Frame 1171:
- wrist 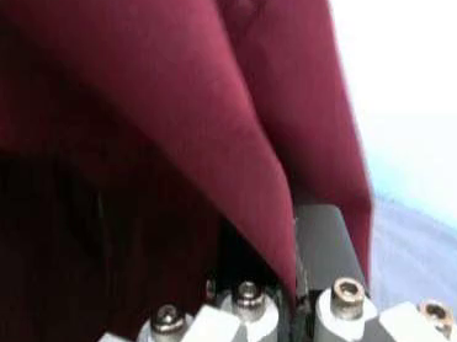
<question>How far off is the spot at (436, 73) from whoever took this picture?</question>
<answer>around 18.9 inches</answer>
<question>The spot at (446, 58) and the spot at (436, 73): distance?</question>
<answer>around 0.6 inches</answer>
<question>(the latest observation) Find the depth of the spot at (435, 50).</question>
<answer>around 18.6 inches</answer>
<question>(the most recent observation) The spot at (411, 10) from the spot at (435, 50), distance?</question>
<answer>around 1.8 inches</answer>
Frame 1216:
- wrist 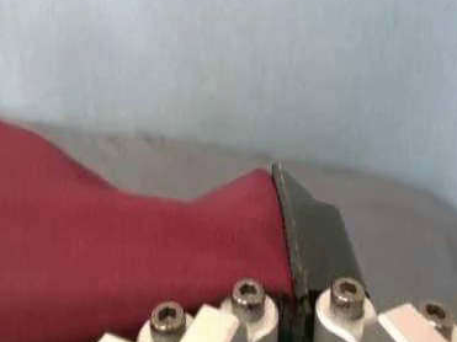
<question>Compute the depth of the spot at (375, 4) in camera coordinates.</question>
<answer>around 18.5 inches</answer>
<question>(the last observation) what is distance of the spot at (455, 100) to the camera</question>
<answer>around 19.1 inches</answer>
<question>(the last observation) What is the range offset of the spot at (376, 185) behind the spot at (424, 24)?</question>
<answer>around 4.3 inches</answer>
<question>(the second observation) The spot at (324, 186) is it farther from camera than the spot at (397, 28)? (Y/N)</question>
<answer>Y</answer>
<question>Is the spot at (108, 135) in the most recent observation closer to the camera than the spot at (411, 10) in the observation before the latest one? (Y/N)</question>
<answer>N</answer>
